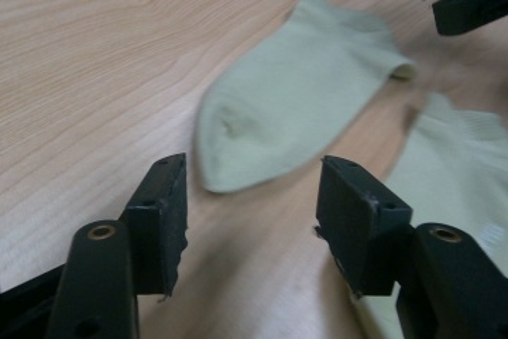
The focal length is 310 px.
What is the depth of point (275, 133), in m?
0.17
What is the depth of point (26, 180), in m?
0.13
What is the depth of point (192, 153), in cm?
15.4
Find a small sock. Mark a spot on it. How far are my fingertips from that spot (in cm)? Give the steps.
Where the fingertips would meet: pixel (252, 190), depth ≈ 11.4 cm
Small sock: pixel (288, 95), depth ≈ 18.6 cm
Ahead = object depth - fingertip depth = 18.6 - 11.4 = 7.2 cm
Right of the fingertips ≈ 2.8 cm
Down from the fingertips ≈ -5.3 cm
Total distance = sqrt(ahead^2 + right^2 + down^2) = sqrt(7.2^2 + 2.8^2 + (-5.3)^2) = 9.4 cm
